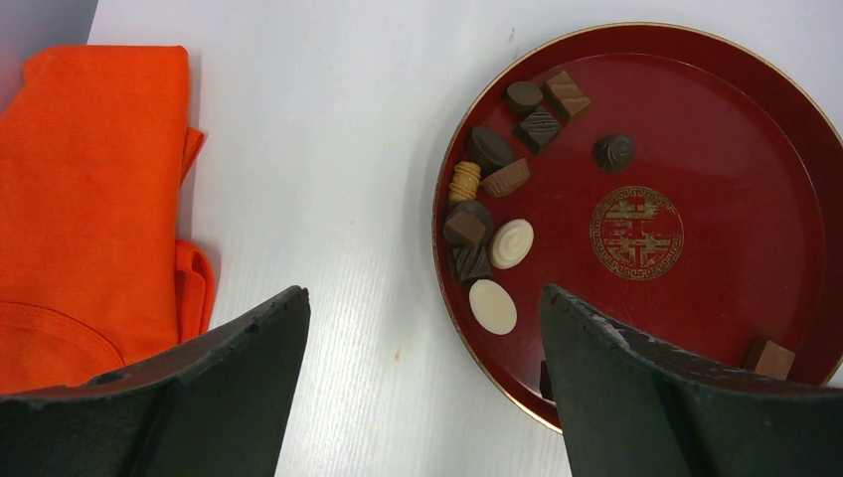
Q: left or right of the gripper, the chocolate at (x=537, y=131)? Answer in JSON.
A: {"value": "right"}
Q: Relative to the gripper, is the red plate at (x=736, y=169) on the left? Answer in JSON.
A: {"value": false}
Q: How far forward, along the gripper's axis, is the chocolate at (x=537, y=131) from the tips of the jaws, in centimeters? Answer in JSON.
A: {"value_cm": 17.6}
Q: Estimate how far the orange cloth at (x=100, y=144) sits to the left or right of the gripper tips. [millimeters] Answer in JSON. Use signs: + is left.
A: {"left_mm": 231}
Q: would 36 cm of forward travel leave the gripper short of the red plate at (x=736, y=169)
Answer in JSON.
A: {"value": false}
